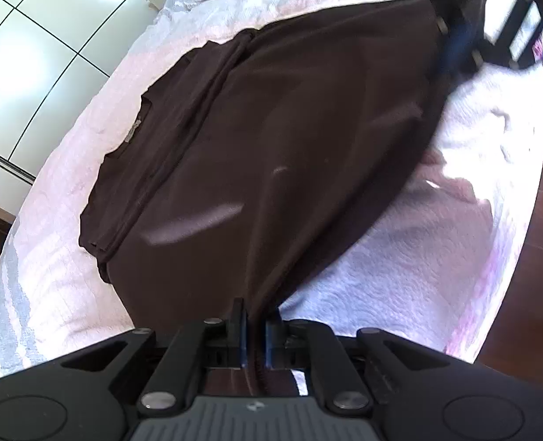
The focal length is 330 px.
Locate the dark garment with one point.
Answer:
(270, 158)

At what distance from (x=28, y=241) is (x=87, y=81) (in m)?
1.468

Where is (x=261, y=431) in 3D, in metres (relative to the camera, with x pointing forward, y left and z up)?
(0.052, 0.001, -0.039)

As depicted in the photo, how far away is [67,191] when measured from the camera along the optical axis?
0.844 meters

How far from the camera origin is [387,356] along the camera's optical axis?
0.077 m

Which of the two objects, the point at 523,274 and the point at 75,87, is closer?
the point at 523,274

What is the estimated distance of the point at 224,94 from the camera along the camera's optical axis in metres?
0.472

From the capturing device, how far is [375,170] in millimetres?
222

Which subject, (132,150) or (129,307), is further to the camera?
(132,150)

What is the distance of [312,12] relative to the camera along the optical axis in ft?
1.415

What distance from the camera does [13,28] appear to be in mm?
1356

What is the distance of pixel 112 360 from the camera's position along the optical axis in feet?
0.251

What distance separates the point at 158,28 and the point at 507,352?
1.624 m

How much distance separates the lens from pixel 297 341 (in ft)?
0.319

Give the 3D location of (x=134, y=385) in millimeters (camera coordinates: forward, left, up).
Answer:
(69, 33, -40)

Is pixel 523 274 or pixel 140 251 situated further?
pixel 523 274

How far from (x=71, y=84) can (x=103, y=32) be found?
42.9 centimetres

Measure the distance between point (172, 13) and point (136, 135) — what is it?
2.799 feet
